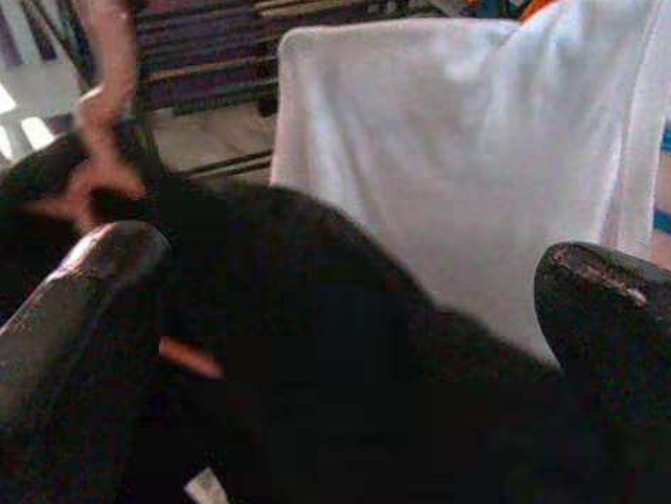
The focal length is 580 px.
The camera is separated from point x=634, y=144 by 265 millimeters.
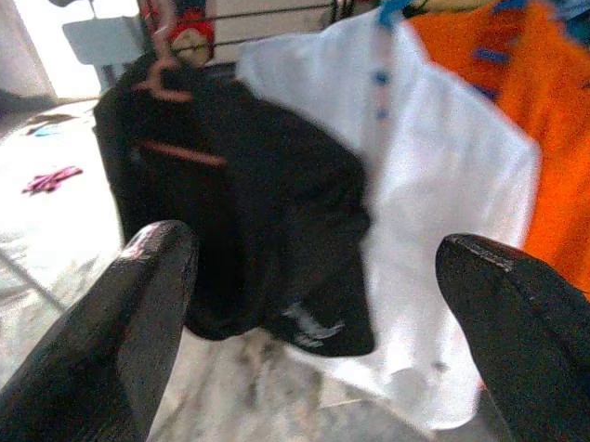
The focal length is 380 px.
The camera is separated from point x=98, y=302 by 64 millimeters.
